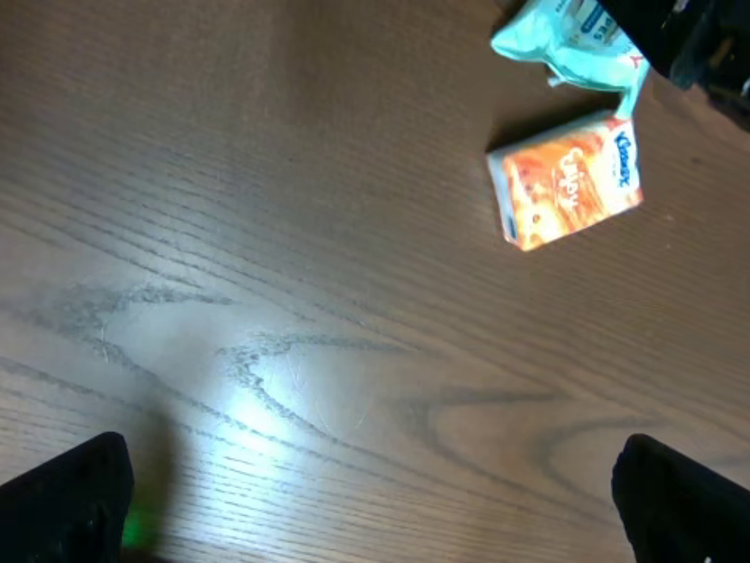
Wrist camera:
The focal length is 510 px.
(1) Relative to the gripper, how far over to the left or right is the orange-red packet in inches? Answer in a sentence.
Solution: Centering the tool tip on the orange-red packet calls for a sideways translation of 4.0 inches right.
